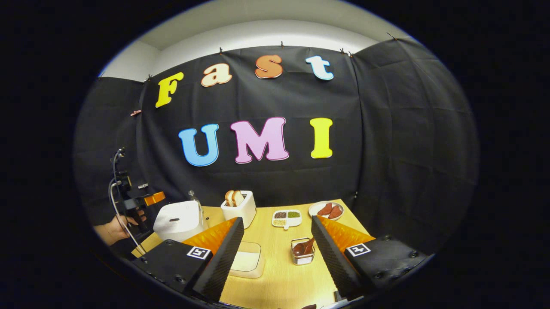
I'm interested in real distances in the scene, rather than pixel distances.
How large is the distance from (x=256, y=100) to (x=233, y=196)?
2.267ft

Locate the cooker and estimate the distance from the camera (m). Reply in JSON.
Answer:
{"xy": [178, 219], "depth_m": 0.456}

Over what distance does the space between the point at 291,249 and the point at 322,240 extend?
0.41m

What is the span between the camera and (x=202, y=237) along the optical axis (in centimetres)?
8.6

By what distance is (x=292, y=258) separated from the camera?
36.0 centimetres

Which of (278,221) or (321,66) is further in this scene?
(321,66)

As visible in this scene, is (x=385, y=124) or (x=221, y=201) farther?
(x=221, y=201)

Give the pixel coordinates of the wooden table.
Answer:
(275, 279)

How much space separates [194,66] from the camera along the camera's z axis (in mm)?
715

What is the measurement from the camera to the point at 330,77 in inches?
33.27

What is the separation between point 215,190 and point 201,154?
0.32 meters

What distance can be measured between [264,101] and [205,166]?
65.1cm

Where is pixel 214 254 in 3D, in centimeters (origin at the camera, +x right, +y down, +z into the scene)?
(-4.2, 7.6, 6.4)

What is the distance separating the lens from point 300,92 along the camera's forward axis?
2.804ft

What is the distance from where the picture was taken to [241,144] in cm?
88.6

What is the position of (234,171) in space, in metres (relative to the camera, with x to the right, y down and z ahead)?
(-0.279, 0.107, 0.910)

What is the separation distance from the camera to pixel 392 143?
0.68 metres

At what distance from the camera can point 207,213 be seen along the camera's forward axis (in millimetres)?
789

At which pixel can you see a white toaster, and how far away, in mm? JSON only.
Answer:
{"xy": [240, 210], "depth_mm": 606}

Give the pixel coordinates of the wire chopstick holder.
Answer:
(303, 253)
